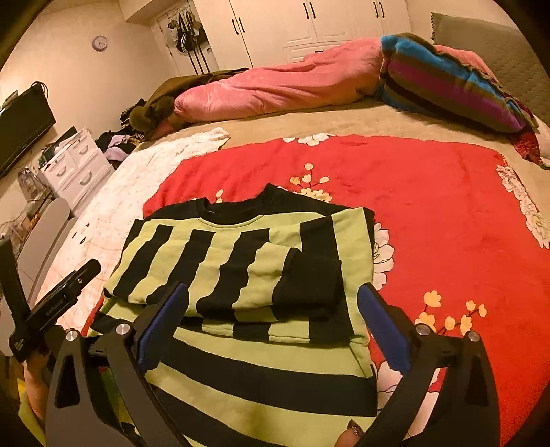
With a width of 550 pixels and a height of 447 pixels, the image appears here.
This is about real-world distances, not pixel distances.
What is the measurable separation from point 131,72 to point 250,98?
2434 mm

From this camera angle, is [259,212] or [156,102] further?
[156,102]

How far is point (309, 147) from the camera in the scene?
1.355ft

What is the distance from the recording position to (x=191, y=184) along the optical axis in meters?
0.428

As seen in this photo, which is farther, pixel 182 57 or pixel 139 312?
pixel 182 57

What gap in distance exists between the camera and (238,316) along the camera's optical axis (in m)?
0.212

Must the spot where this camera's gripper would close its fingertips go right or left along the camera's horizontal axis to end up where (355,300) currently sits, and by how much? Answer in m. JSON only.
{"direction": "right", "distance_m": 0.083}

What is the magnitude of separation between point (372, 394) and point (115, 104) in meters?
2.730

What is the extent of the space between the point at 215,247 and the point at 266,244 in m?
0.081

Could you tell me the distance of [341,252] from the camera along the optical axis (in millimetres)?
237

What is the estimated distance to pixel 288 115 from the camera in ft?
2.067

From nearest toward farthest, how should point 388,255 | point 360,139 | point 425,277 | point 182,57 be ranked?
point 425,277
point 388,255
point 360,139
point 182,57

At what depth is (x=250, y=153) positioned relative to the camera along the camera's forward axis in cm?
45.2

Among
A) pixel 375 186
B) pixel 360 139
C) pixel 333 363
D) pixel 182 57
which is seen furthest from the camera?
pixel 182 57

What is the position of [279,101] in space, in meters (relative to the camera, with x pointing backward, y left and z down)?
(-0.618, -0.022, -0.418)

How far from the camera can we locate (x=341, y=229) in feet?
0.833

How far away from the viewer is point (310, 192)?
13.06 inches

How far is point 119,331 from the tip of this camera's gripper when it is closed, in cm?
9.4

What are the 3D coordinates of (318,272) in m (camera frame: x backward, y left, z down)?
(-0.200, -0.044, 0.045)

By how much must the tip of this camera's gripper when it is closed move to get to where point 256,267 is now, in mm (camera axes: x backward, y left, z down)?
(-96, 19, 8)

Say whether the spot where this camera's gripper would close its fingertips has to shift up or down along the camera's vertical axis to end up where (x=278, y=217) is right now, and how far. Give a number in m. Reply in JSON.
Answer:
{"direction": "up", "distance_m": 0.049}

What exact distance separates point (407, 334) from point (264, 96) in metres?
0.747

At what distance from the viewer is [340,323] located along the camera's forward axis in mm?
182

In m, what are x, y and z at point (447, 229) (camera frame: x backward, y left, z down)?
(-0.219, -0.241, 0.005)

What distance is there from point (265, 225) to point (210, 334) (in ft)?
0.547

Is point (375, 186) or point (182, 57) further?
point (182, 57)

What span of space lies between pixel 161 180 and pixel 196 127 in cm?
40.7
